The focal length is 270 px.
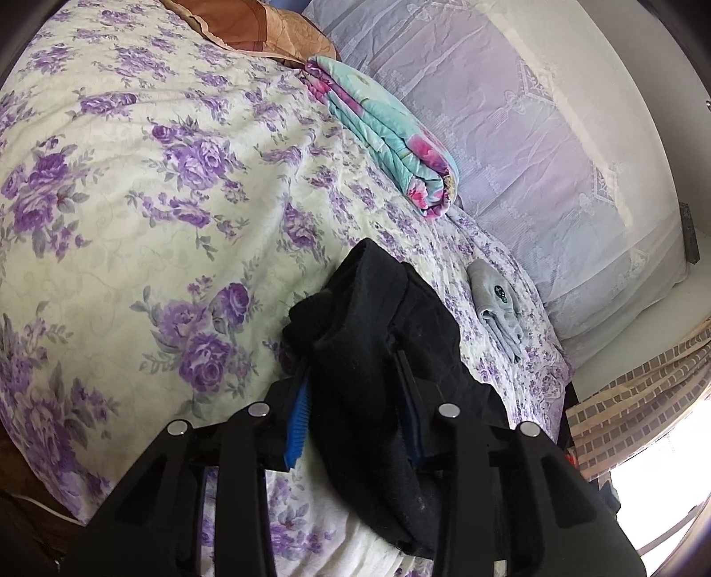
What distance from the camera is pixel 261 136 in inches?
7.85

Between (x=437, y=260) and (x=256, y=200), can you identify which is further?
(x=437, y=260)

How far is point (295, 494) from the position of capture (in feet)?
0.275

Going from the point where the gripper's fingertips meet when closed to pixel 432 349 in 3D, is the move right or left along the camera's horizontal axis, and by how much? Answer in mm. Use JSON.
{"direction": "right", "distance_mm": 51}

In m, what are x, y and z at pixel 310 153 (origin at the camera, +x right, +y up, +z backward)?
(-0.044, 0.145, -0.257)

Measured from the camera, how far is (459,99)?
26.48 inches

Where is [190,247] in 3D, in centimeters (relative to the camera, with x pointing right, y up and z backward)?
(-6.9, 1.9, -10.0)

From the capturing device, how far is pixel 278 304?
0.127 metres

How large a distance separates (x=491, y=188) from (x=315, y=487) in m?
0.967

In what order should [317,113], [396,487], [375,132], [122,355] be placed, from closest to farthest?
1. [122,355]
2. [396,487]
3. [317,113]
4. [375,132]

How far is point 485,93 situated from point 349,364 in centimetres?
96.2

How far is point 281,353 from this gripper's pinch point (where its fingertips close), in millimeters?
35

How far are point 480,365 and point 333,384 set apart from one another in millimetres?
368

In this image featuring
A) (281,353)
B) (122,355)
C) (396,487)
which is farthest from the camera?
(281,353)

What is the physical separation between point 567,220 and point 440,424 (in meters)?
1.045

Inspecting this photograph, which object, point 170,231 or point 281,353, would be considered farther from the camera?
point 281,353

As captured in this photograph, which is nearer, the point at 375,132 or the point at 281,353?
the point at 281,353

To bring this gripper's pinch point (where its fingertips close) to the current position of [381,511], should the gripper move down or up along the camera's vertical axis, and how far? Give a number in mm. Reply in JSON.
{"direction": "down", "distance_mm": 58}

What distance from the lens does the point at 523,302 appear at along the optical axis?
82.4cm

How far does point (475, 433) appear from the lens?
0.064 metres

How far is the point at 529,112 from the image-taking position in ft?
2.036

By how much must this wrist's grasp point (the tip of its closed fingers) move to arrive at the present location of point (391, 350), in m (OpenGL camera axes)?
(0.019, 0.007, 0.002)

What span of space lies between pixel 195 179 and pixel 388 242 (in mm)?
218

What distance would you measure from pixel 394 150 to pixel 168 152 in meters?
0.465

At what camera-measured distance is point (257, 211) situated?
5.30 inches

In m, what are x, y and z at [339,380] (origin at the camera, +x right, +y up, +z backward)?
(-0.005, -0.031, -0.093)

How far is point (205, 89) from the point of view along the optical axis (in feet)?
0.565
